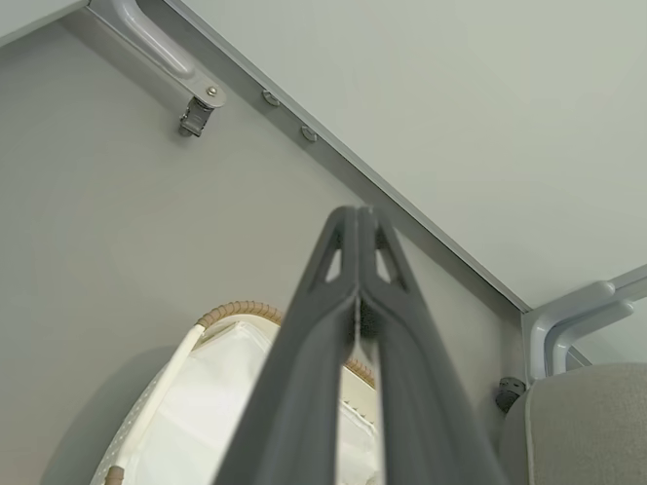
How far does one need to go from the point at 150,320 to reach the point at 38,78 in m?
0.34

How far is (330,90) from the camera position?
73.2 centimetres

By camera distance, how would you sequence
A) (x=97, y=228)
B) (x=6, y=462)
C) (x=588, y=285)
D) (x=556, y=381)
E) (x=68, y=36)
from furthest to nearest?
(x=588, y=285) → (x=556, y=381) → (x=68, y=36) → (x=97, y=228) → (x=6, y=462)

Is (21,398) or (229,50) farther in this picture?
(229,50)

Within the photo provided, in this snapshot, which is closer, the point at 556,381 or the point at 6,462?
the point at 6,462

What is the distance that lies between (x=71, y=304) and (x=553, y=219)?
2.364 ft

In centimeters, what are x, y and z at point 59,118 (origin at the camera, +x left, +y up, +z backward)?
(32.6, 15.4, -58.4)

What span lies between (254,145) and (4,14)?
38.9 centimetres

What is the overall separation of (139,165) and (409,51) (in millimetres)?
406

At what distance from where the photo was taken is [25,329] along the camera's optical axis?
469mm

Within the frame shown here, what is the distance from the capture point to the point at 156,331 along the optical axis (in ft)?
1.80

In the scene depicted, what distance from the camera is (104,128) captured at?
618 mm

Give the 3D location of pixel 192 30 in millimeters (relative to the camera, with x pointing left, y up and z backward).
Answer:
(213, 346, -750)

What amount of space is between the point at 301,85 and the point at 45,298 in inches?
18.23

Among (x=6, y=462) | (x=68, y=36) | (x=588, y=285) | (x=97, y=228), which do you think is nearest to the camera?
(x=6, y=462)

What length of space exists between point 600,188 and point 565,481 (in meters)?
0.43

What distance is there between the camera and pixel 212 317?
42.3 centimetres

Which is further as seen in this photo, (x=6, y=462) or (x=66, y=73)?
(x=66, y=73)

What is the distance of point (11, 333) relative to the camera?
461 mm

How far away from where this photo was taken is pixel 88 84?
2.066ft

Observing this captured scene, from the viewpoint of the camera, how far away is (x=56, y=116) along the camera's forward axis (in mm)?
582

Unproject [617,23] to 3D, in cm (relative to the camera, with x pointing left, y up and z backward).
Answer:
(-37.8, 28.0, -56.3)

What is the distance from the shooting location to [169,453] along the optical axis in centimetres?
44.0
